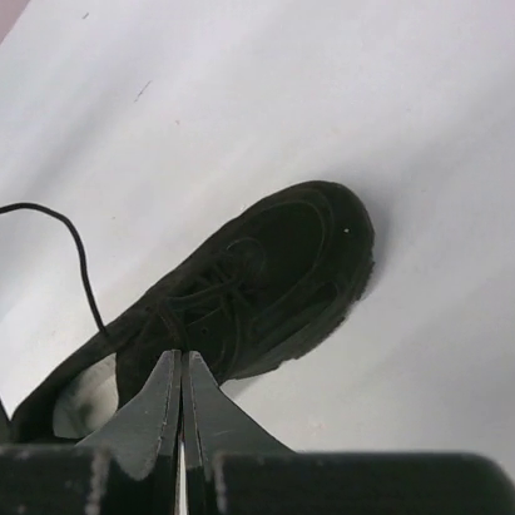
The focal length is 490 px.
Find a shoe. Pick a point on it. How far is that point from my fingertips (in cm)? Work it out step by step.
Where the fingertips would meet: pixel (182, 360), depth ≈ 14.9 cm
Shoe: pixel (271, 285), depth ≈ 29.0 cm
Forward = object depth − fingertip depth = 29.0 − 14.9 = 14.1 cm
Right of the fingertips ≈ 5.1 cm
Down from the fingertips ≈ -2.8 cm
Distance = √(forward² + right² + down²) = √(14.1² + 5.1² + (-2.8)²) = 15.3 cm
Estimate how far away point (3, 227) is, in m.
0.544
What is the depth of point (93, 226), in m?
0.469
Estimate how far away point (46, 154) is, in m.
0.521
